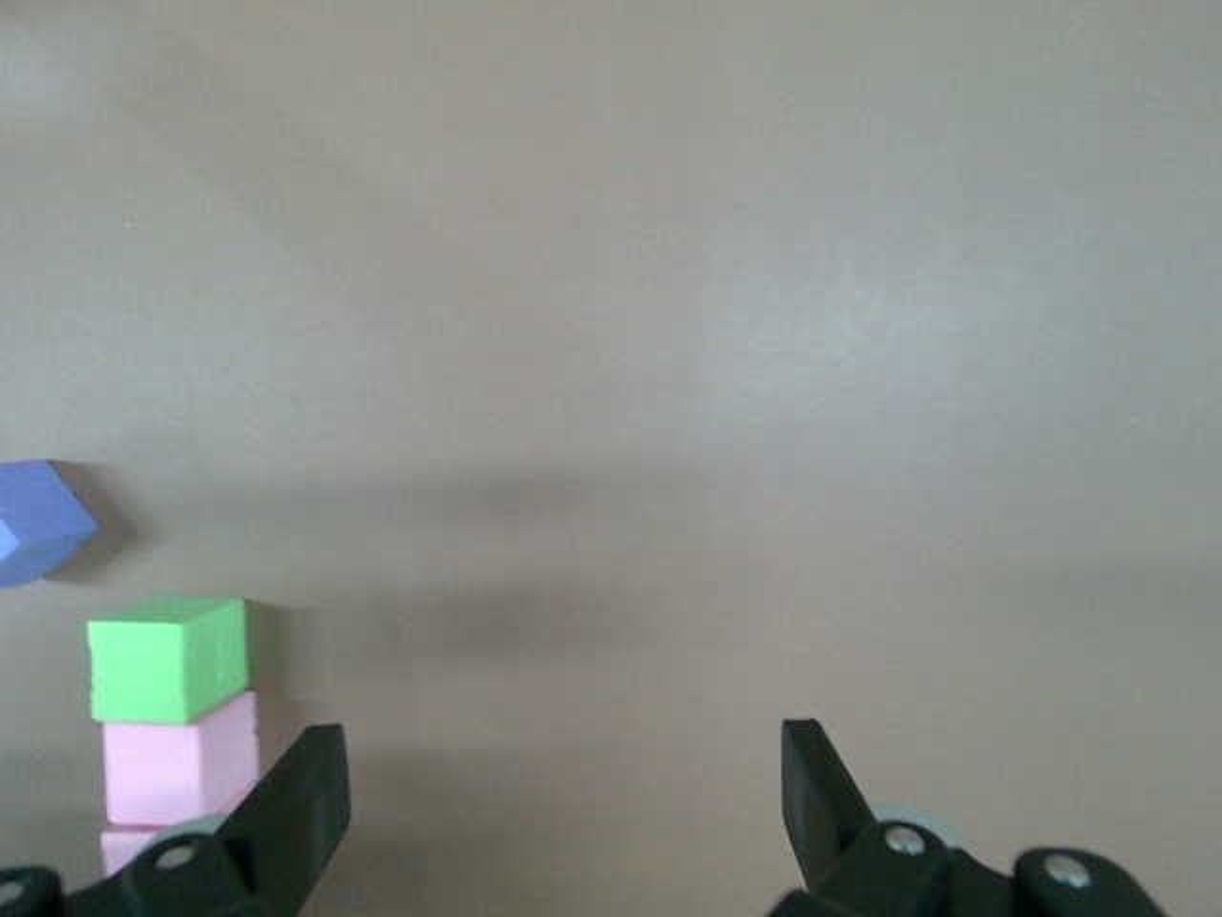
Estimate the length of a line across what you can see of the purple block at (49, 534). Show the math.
Real size ≈ 7.3 cm
Edge pixels: (49, 463), (49, 574)
Size in the image = 574 - 463 = 111 px
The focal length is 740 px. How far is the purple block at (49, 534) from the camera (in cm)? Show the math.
Distance from the camera = focal length · real size / size in the image = 740 · 7.3 / 111 = 48.7 cm
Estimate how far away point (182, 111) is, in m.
0.464
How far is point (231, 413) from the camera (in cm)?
47.6
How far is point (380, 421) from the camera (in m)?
0.467
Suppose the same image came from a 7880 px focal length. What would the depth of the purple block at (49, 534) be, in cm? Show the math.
Distance from the camera = focal length · real size / size in the image = 7880 · 7.3 / 111 = 518.2 cm
